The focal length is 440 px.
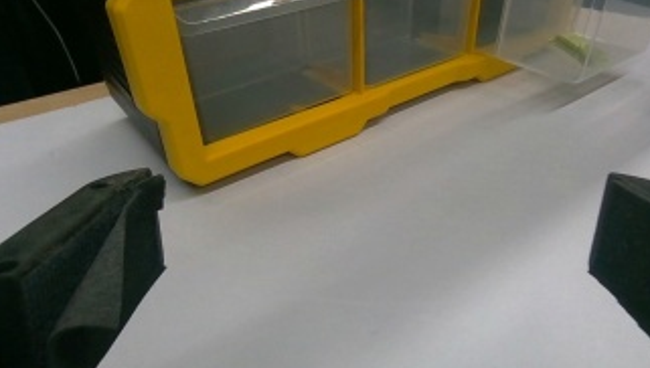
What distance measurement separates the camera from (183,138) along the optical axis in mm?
234

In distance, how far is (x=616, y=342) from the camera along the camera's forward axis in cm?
16.8

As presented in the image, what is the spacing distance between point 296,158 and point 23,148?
0.20 meters

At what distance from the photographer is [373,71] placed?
0.31 metres

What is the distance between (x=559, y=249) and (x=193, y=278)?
17.4cm

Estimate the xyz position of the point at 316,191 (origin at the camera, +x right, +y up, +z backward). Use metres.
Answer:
(-0.005, -0.004, -0.259)

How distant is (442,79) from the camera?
347 millimetres

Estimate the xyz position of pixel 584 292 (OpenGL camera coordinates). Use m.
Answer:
(0.112, -0.046, -0.189)

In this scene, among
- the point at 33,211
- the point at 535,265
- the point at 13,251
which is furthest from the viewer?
the point at 33,211

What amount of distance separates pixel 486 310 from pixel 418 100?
0.21 m

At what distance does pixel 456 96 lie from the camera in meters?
0.36

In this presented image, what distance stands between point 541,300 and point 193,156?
0.18 metres

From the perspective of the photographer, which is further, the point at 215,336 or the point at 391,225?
the point at 391,225

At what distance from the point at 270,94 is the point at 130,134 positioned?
131mm

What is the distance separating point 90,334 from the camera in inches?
2.79

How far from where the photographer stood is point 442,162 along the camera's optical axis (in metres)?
0.28

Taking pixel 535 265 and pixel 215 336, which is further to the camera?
pixel 535 265

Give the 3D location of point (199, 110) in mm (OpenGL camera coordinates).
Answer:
(-69, 41, -241)

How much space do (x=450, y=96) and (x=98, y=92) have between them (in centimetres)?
32.3

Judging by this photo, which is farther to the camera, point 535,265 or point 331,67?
point 331,67

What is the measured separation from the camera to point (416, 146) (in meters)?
0.30

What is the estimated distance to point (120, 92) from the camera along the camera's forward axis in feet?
0.94

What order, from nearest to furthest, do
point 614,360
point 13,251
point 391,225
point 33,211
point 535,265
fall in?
point 13,251 → point 614,360 → point 535,265 → point 391,225 → point 33,211
